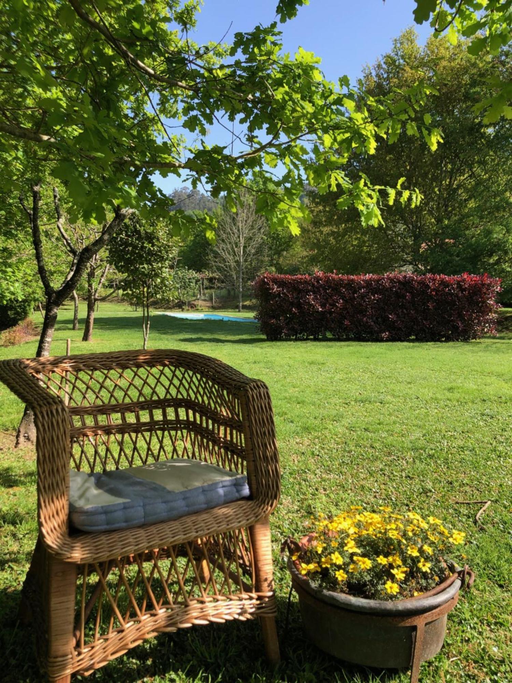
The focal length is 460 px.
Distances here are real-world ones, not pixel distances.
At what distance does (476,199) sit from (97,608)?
59.1ft

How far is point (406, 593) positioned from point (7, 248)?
7879 mm

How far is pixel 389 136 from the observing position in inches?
109

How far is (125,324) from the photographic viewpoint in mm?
18547

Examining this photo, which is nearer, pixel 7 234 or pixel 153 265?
pixel 7 234

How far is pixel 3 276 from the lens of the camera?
8250mm

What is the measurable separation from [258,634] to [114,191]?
1863mm

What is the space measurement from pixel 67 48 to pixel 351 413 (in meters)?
4.18

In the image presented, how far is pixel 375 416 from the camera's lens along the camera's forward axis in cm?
504

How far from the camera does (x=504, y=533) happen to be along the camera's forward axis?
8.78ft

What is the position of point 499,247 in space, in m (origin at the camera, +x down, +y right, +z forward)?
(-3.10, 8.02, 15.16)

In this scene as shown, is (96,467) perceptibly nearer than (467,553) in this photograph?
No

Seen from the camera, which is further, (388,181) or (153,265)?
(388,181)

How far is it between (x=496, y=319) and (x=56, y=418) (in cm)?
1363

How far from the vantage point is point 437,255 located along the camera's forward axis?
16359mm

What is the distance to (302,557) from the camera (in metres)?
1.81

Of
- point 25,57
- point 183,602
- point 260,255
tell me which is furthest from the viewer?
point 260,255

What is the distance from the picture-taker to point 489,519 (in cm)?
285

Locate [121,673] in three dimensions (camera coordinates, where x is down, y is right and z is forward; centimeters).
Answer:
(122, -50, 170)

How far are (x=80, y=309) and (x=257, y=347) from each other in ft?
70.2

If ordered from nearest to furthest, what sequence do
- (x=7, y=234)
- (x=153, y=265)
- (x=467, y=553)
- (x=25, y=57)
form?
1. (x=25, y=57)
2. (x=467, y=553)
3. (x=7, y=234)
4. (x=153, y=265)

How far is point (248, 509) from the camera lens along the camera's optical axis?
1.63 meters

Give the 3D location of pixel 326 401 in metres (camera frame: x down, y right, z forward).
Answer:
(0.74, 0.88, 5.76)
